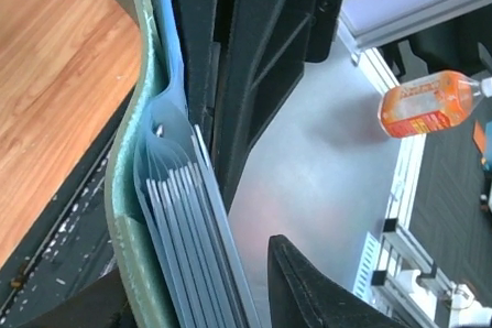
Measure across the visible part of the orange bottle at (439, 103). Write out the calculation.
Physical span ≈ 9.9 cm
Edge pixels: (430, 75), (448, 128)
Apparent span = √((448 − 430)² + (128 − 75)²) = 56 px
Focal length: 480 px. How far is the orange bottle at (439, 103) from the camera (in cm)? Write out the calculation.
Distance from the camera = focal length × physical span / apparent span = 480 × 9.9 / 56 = 84.9 cm
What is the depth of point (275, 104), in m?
0.17
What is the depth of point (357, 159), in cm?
84.4
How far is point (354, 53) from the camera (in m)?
0.90
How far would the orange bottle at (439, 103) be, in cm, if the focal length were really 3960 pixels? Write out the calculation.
Distance from the camera = focal length × physical span / apparent span = 3960 × 9.9 / 56 = 700.1 cm
